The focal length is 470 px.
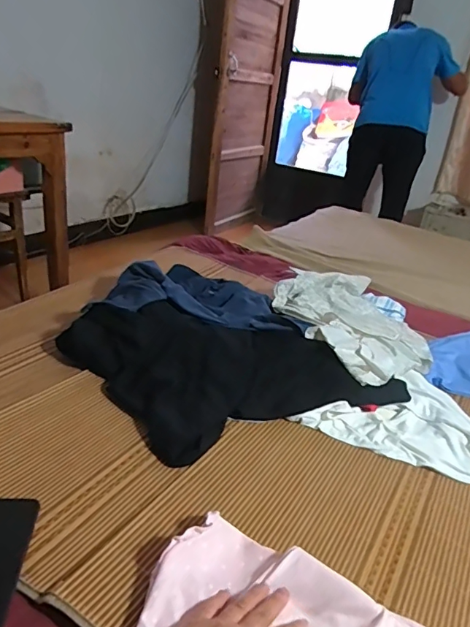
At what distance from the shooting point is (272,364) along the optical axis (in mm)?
884

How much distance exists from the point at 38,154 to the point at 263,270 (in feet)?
2.737

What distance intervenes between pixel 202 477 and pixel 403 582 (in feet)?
0.939

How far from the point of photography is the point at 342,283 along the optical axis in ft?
4.156

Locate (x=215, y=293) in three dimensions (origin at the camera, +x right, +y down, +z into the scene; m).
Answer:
(-0.047, -0.049, 1.160)

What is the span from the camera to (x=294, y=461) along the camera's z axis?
74.3 centimetres

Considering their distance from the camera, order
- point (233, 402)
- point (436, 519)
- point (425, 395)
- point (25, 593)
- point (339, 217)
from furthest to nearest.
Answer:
point (339, 217), point (425, 395), point (233, 402), point (436, 519), point (25, 593)

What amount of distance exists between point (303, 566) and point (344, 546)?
103 mm

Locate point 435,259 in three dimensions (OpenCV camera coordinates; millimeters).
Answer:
(809, -220, 1911)

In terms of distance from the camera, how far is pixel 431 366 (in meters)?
1.036

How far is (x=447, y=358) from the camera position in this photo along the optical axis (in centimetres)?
105.2

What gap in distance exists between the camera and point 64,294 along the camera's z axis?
1.126m

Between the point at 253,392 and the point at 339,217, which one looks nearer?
the point at 253,392

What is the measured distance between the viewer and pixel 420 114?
2.580 metres

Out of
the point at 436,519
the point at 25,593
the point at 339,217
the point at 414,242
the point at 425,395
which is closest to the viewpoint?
the point at 25,593

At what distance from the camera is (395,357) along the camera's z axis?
1.031 metres

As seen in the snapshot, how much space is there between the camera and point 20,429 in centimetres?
70.9

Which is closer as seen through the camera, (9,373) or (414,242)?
(9,373)

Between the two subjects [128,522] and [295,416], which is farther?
[295,416]

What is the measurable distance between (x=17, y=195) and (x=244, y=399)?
1407mm

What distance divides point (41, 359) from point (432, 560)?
0.718 meters

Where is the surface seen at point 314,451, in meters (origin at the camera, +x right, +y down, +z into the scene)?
(0.130, 0.225, 0.770)

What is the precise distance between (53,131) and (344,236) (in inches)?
49.42
